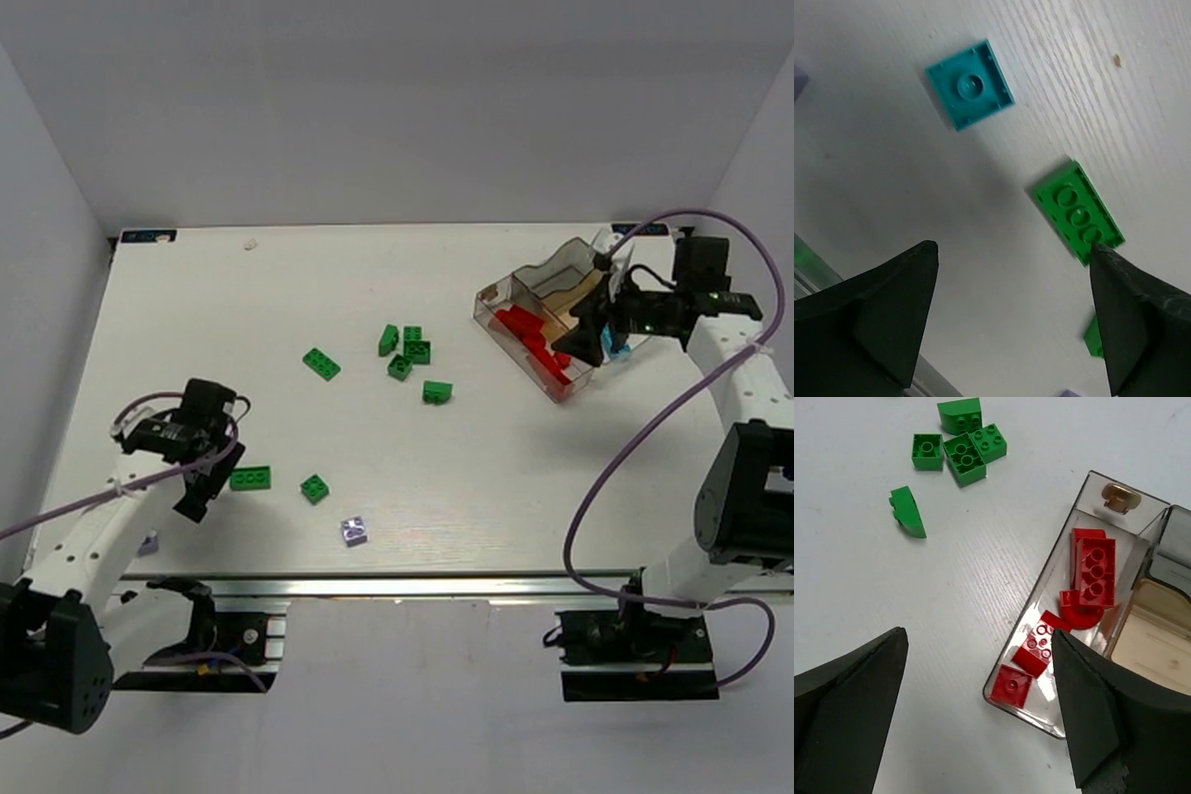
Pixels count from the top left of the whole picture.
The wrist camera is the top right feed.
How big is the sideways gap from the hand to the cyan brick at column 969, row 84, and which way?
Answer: 2.2cm left.
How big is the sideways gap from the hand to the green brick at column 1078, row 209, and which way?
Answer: 3.8cm right.
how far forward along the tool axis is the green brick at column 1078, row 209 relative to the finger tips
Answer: About 4.9cm.
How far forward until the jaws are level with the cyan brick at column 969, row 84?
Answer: About 7.3cm.
